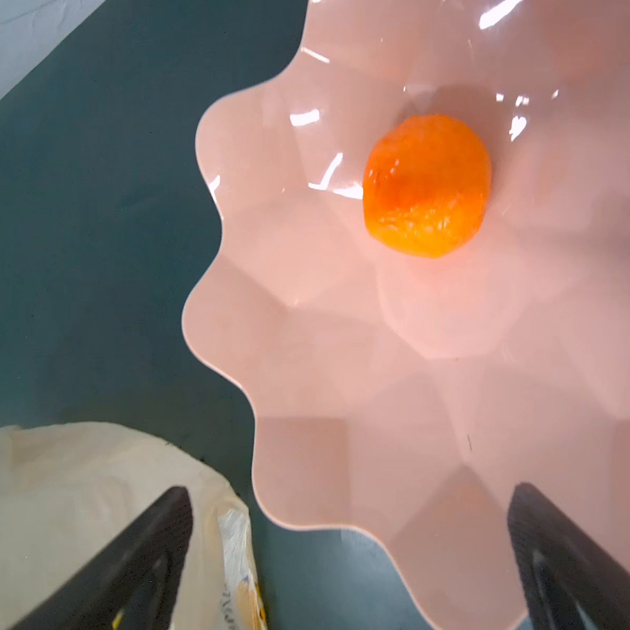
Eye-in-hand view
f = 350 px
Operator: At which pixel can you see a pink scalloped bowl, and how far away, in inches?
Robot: 538,382, 6.0in
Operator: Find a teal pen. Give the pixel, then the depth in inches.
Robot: This image doesn't seem to have a teal pen in it.
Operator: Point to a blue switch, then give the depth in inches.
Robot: This image doesn't seem to have a blue switch in it.
